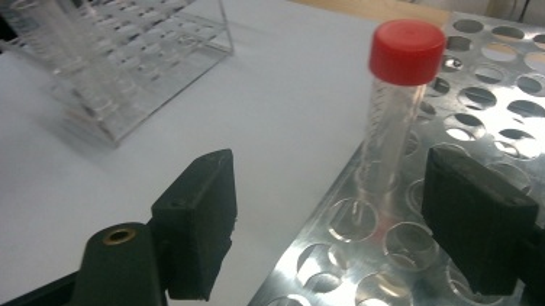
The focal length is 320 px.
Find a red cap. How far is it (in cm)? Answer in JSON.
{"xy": [408, 44], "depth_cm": 8.7}
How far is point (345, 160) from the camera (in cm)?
23.7
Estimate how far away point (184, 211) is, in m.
0.070
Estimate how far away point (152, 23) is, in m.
0.245
